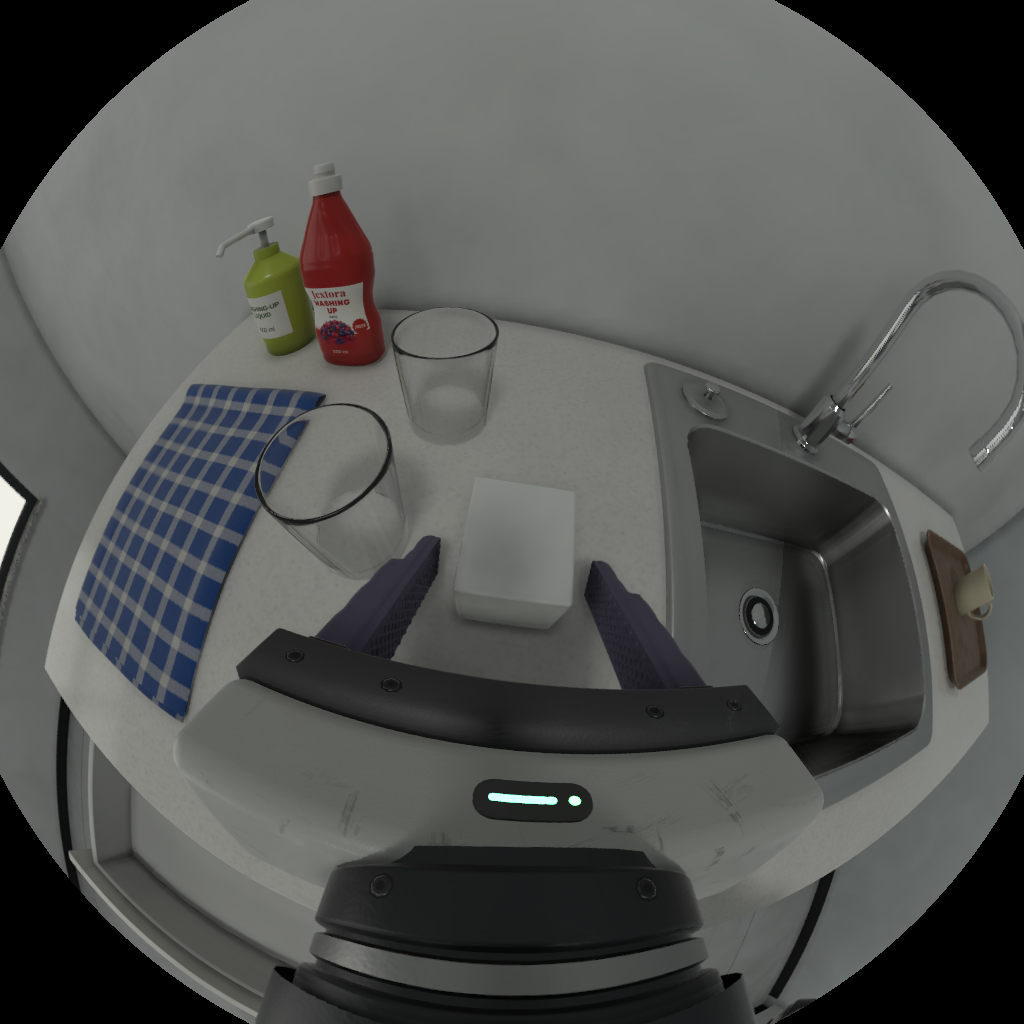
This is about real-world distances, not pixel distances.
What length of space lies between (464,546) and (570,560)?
0.055 metres

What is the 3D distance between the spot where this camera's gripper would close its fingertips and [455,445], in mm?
132

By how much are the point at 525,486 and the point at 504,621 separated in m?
0.084

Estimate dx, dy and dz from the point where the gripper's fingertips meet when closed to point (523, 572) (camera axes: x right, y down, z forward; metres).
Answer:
(0.004, -0.003, -0.034)

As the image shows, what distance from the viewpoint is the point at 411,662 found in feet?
0.649

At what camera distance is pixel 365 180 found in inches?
9.59

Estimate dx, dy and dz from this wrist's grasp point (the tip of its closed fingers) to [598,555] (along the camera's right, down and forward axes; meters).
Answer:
(0.063, -0.001, 0.044)

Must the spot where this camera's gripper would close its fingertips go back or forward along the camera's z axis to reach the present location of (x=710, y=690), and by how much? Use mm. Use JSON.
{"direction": "back", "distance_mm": 133}

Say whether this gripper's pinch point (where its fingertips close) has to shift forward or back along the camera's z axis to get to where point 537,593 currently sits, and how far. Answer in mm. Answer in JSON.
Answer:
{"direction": "back", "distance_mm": 39}

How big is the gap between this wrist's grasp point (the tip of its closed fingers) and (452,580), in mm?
49

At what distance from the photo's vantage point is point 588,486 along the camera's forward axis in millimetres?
281

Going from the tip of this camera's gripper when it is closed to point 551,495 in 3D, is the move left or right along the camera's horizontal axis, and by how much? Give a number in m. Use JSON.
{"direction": "right", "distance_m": 0.021}

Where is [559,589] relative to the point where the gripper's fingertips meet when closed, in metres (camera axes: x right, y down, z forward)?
(0.022, 0.005, -0.037)

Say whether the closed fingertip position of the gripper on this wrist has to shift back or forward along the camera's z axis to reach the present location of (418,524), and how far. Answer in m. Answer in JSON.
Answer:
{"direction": "forward", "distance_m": 0.042}

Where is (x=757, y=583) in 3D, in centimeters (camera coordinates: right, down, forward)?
(38.3, 11.2, 43.9)

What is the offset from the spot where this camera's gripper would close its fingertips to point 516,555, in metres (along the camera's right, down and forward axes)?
(0.001, -0.011, -0.030)

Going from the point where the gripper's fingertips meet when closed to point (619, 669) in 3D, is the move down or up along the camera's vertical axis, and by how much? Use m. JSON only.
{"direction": "down", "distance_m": 0.032}

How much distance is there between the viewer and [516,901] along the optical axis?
0.065ft

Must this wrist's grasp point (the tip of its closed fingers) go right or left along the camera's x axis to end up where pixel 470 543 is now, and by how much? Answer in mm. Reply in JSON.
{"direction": "left", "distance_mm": 23}

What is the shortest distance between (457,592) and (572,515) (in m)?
0.076
